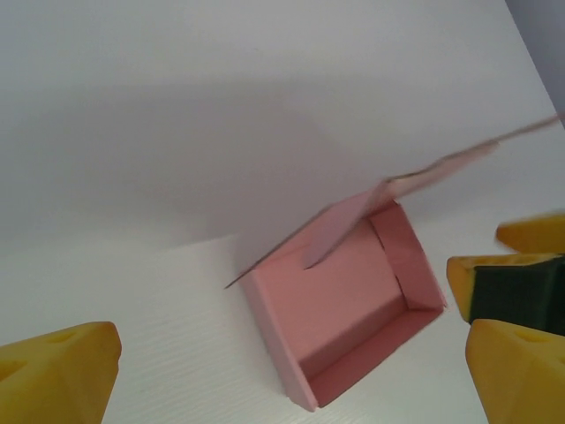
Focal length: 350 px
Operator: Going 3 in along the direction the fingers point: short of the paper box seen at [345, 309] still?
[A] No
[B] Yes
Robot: [B] Yes
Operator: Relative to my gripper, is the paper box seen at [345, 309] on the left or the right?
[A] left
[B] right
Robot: [B] right
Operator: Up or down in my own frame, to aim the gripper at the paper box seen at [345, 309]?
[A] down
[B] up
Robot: [A] down
